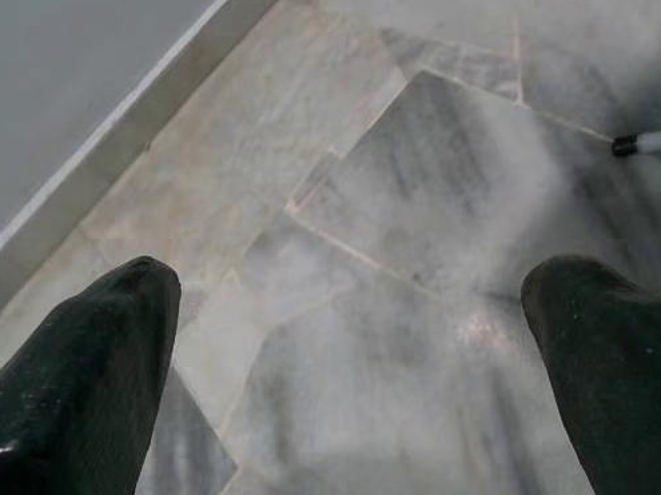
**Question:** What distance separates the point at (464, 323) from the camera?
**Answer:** From the viewpoint of this photo, the point at (464, 323) is 698 millimeters away.

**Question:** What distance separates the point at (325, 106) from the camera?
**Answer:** From the viewpoint of this photo, the point at (325, 106) is 879 millimeters away.

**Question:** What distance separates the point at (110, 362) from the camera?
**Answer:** From the viewpoint of this photo, the point at (110, 362) is 68 millimeters away.

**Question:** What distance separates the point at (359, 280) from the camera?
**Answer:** From the viewpoint of this photo, the point at (359, 280) is 750 millimeters away.

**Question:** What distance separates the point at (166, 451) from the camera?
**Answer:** From the viewpoint of this photo, the point at (166, 451) is 715 millimeters away.

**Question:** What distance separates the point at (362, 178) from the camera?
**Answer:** From the viewpoint of this photo, the point at (362, 178) is 814 millimeters away.

